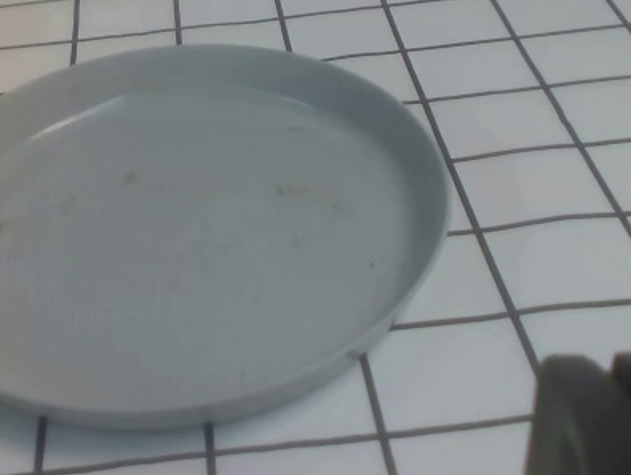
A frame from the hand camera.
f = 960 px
Can you tell if the surface at column 174, row 40 is closer to the camera than the surface at column 331, row 155?
No.
Is the surface at column 75, row 216 nearer to the point the photo was taken from than the surface at column 595, row 392?
No.
Is the surface at column 222, row 267 less than 200 mm away from where the picture was taken?
No.
